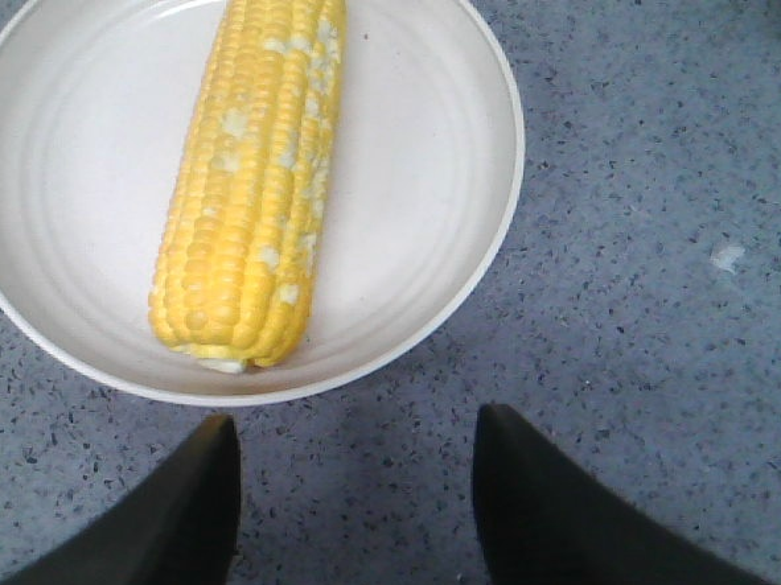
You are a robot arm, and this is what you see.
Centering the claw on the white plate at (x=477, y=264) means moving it 4 cm right and 0 cm up.
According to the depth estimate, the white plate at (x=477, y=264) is 21 cm from the camera.
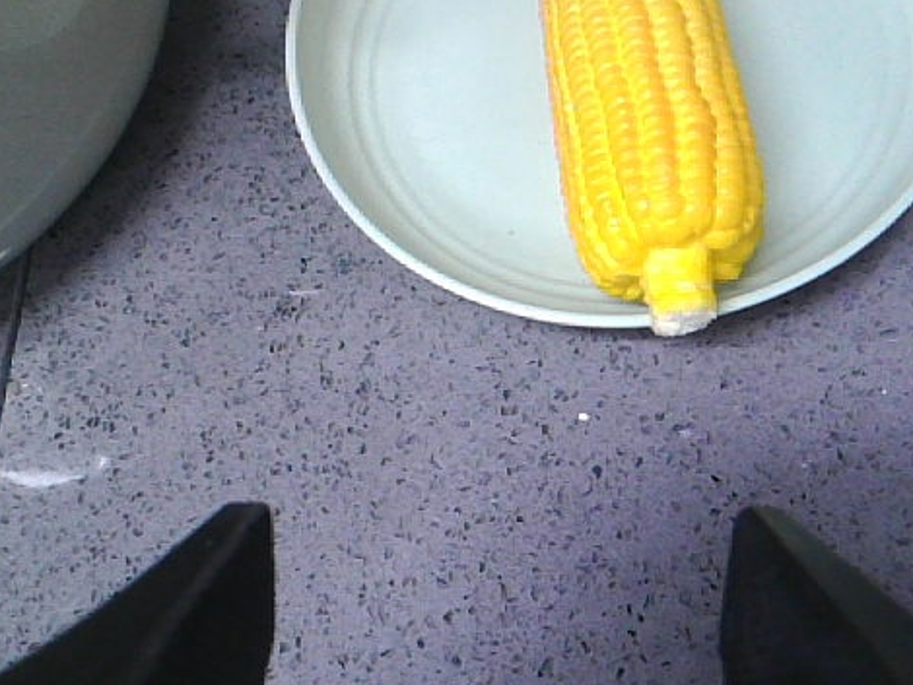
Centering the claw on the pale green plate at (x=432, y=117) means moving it 2 cm left and 3 cm up.
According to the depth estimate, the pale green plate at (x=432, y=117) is 29 cm from the camera.
